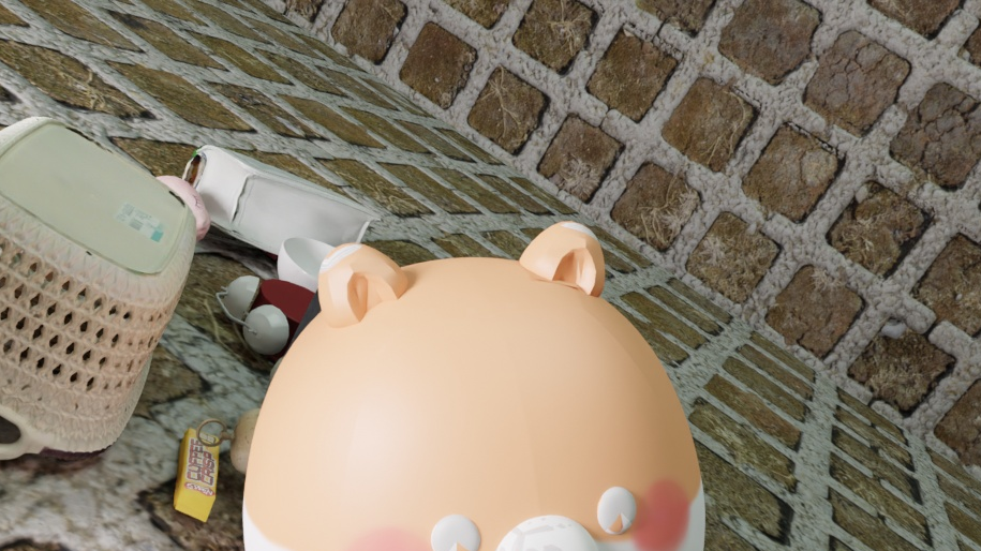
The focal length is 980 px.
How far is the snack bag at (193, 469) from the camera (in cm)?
66.7
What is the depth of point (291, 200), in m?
1.075
